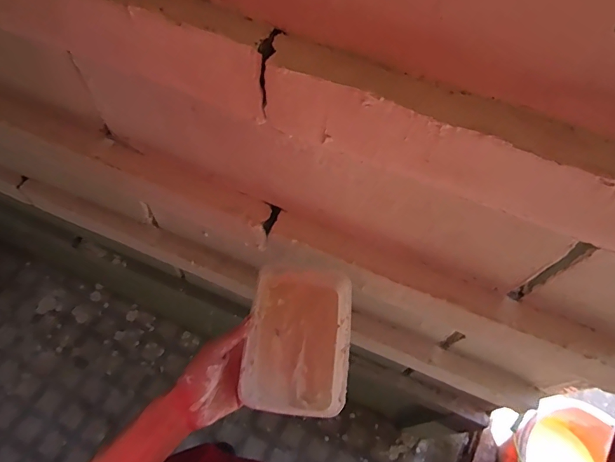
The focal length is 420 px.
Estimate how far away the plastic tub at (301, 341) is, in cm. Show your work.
Edge pixels: (293, 267), (293, 415)
Physical size ≈ 17.4 cm
Size in pixels = 415 − 267 = 148 px
Depth = focal length × physical size ÷ size in pixels = 420 × 17.4 ÷ 148 = 49.4 cm
